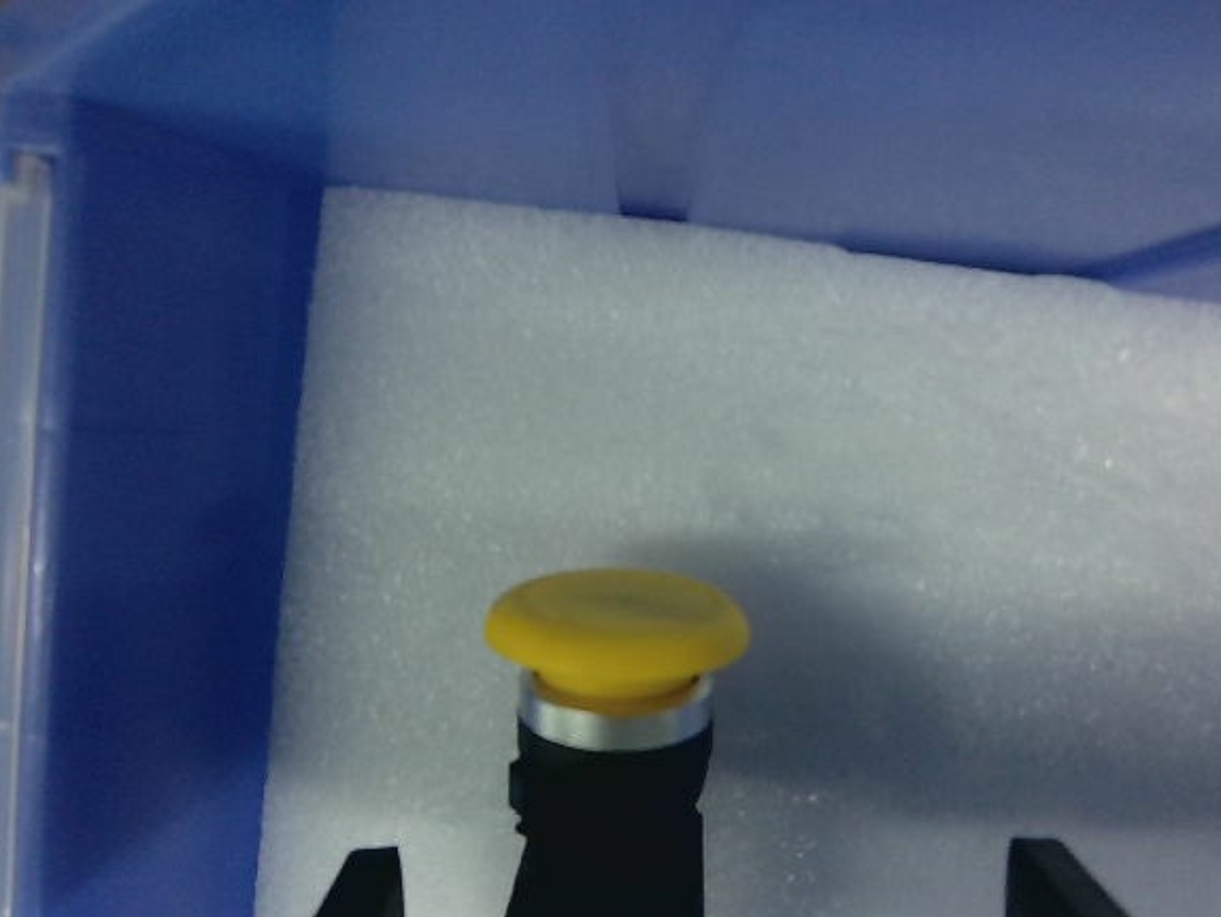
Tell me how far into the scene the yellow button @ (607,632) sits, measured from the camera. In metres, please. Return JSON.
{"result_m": 0.137}
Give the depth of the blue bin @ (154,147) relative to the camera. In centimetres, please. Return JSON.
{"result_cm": 13.4}
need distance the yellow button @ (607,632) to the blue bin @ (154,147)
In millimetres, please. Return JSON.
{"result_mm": 91}
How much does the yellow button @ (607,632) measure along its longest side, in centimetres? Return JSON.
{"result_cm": 3.8}
